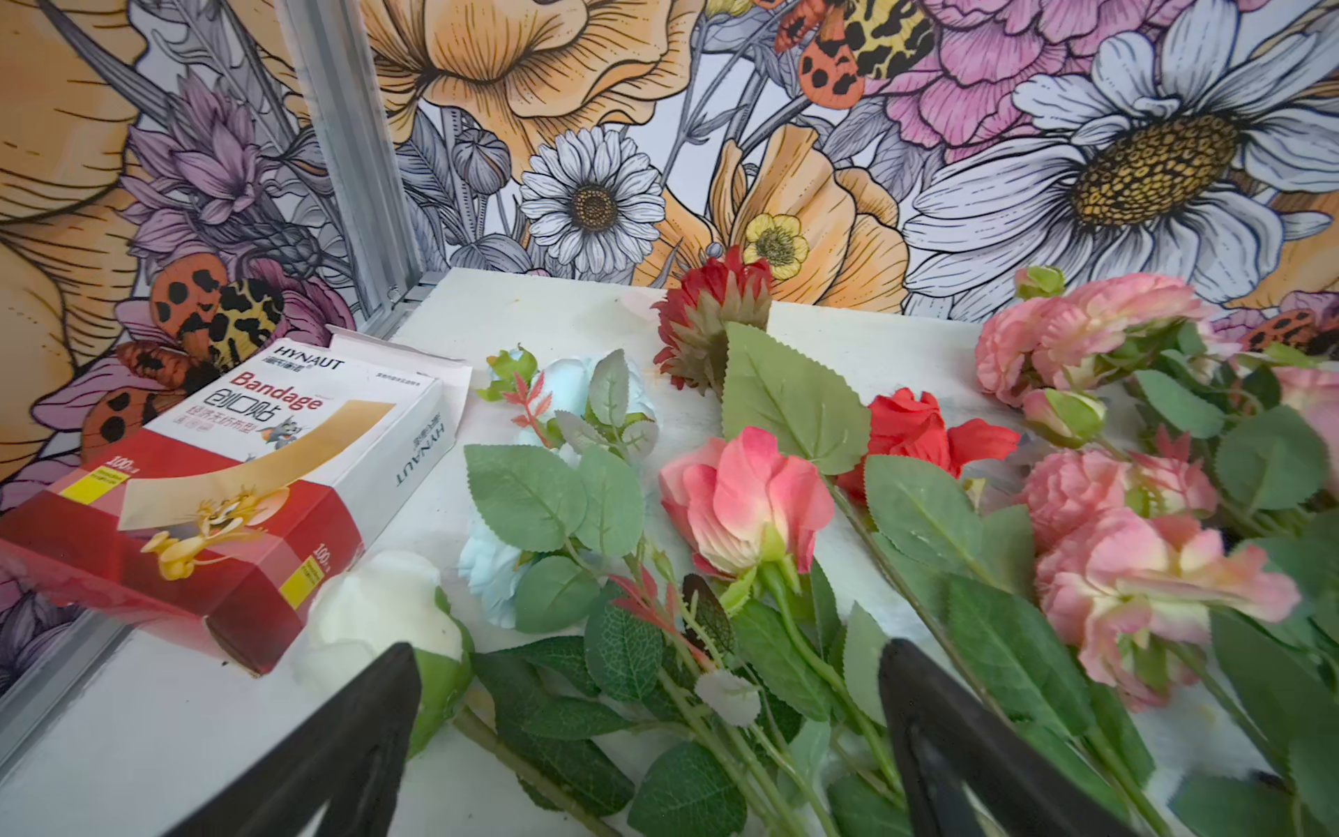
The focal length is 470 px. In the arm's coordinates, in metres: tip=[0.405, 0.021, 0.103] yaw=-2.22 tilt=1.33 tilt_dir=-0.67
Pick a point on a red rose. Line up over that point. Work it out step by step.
Red rose: pixel (909, 431)
Spot straight below the gripper: (636, 781)
Gap right in the picture ≈ 0.134 m
Gap up in the picture ≈ 0.133 m
Picture right, in the arm's axes = (cos(yaw), sin(yaw)) = (cos(-2.22), sin(-2.22)) = (-0.605, -0.797)
Picture up, in the arm's axes = (-sin(yaw), cos(yaw)) = (0.797, -0.605)
Move = gap right × picture right + gap up × picture up = 0.134 × (-0.605, -0.797) + 0.133 × (0.797, -0.605) = (0.025, -0.187) m
Goal = tip + move = (0.405, 0.021) + (0.025, -0.187) = (0.430, -0.166) m
Length of the move = √(0.025² + (-0.187)²) = 0.189 m
Lined up before the move (within 0.02 m)? 0.189 ≥ 0.02, so no
